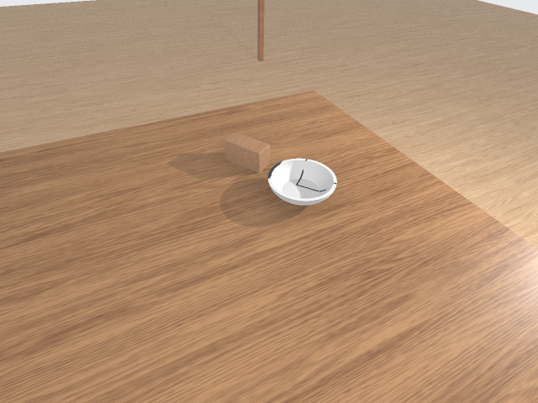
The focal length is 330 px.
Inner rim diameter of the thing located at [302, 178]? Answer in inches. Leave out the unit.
2.9
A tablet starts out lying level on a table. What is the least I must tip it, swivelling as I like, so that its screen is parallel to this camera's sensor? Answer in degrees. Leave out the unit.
48
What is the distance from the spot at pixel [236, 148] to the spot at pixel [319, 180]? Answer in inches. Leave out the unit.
4.6
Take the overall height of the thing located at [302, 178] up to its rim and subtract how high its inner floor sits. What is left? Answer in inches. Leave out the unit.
0.7
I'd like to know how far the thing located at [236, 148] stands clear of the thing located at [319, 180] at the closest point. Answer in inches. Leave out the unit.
1.0
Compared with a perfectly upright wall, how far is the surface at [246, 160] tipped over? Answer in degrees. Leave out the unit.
0
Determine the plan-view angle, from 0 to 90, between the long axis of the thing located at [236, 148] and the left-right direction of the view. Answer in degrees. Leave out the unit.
32
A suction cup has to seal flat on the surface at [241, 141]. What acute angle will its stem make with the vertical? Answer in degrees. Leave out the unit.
2
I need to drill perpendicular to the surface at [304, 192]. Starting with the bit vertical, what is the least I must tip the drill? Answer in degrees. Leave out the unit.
0
